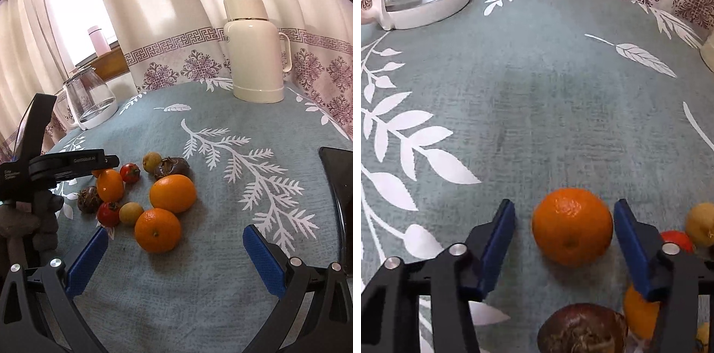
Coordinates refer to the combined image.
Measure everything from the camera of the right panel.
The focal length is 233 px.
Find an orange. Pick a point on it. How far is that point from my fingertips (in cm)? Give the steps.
Where the fingertips would meet: at (562, 207), depth ≈ 13.1 cm
Orange: at (573, 226), depth ≈ 9.5 cm
Ahead = object depth - fingertip depth = 9.5 - 13.1 = -3.6 cm
Right of the fingertips ≈ 0.5 cm
Down from the fingertips ≈ -0.1 cm
Total distance = √(ahead² + right² + down²) = √((-3.6)² + 0.5² + (-0.1)²) = 3.6 cm
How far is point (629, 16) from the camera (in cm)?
30.5
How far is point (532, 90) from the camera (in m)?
0.18
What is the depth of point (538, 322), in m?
0.09
